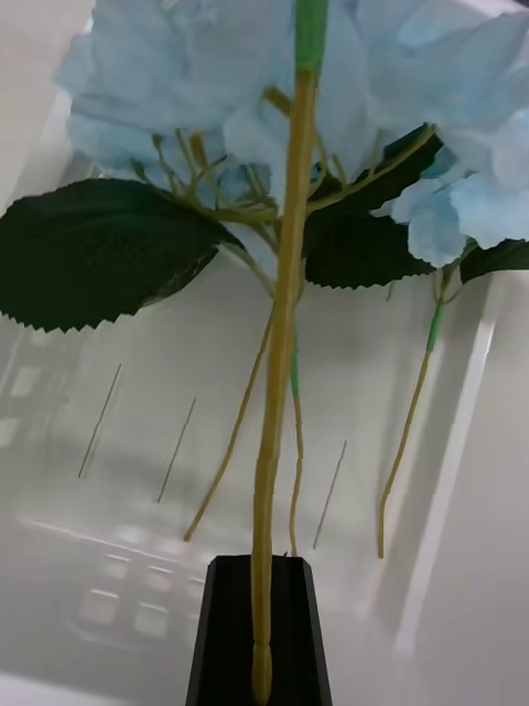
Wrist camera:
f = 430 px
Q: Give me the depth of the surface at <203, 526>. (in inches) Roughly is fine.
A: 11 in.
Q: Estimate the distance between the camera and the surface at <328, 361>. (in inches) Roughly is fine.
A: 12 in.
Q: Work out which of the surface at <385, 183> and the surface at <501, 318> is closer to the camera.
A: The surface at <385, 183>.
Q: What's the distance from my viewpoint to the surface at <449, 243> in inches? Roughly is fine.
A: 8 in.
